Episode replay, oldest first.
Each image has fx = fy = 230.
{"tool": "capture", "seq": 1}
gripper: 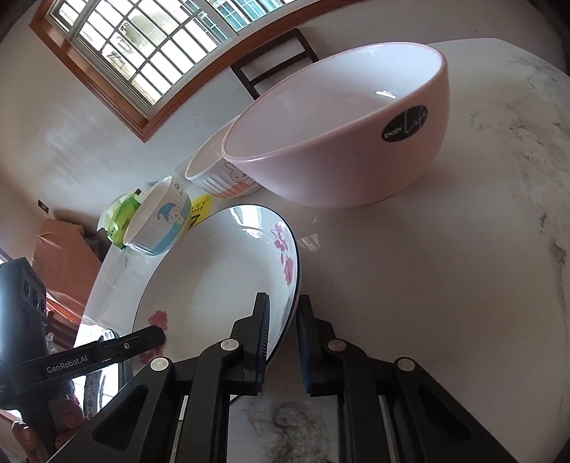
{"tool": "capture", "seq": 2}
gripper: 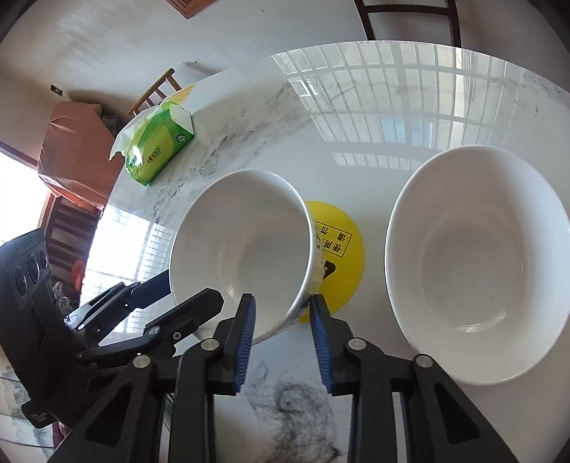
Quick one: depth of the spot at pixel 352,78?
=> 21.9 centimeters
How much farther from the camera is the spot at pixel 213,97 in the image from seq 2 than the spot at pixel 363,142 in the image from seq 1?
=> 28.5 centimeters
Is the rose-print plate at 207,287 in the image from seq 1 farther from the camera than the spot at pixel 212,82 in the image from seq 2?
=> nope
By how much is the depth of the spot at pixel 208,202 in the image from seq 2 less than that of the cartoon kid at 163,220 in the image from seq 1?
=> 6.8 centimeters
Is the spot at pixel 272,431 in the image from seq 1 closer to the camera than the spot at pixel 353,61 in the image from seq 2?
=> yep
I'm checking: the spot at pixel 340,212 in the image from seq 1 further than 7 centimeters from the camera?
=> yep
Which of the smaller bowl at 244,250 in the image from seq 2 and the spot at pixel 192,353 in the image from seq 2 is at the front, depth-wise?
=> the spot at pixel 192,353 in the image from seq 2
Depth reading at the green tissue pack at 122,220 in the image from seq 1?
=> 47.0 centimeters
